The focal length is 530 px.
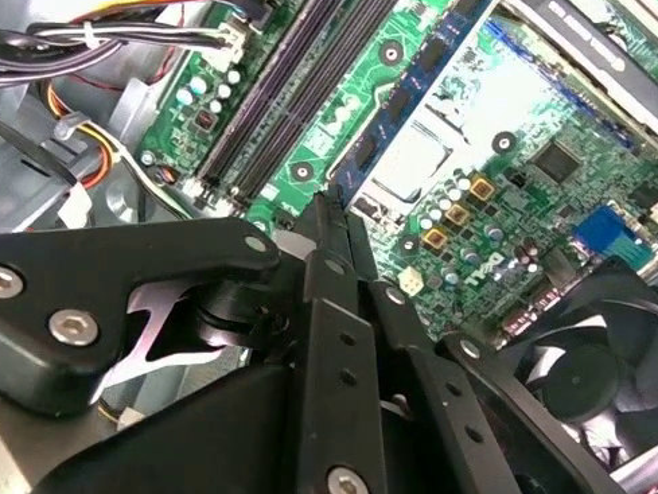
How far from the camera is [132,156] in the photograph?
290 millimetres

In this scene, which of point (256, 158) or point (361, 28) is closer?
point (361, 28)

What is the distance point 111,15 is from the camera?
0.209 metres

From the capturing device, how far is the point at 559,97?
274 mm

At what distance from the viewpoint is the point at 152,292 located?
0.090 metres

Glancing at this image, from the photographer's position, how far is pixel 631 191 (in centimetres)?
29.6

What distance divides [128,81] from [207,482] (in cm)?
26.7

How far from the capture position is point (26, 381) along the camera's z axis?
6.5 centimetres

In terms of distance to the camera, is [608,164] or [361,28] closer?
[361,28]

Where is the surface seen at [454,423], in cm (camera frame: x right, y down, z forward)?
(2.0, 2.8, 8.4)

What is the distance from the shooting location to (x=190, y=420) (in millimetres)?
69

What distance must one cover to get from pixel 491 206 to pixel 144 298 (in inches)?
9.70

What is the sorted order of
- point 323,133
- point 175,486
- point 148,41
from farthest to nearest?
1. point 323,133
2. point 148,41
3. point 175,486

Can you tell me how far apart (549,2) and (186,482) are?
193mm

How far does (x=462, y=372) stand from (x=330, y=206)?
7.5 cm

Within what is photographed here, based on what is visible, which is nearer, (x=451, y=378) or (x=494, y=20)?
(x=451, y=378)

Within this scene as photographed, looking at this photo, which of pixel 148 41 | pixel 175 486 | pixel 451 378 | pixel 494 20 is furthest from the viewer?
pixel 494 20

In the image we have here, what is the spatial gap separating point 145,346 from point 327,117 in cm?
20.5

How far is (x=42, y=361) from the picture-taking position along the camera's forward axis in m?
0.064

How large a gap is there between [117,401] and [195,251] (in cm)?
22.8

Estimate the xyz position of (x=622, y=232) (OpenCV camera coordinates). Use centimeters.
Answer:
(15.0, -0.7, 28.3)

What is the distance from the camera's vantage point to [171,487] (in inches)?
2.34

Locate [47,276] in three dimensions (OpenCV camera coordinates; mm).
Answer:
(-42, 4, 76)
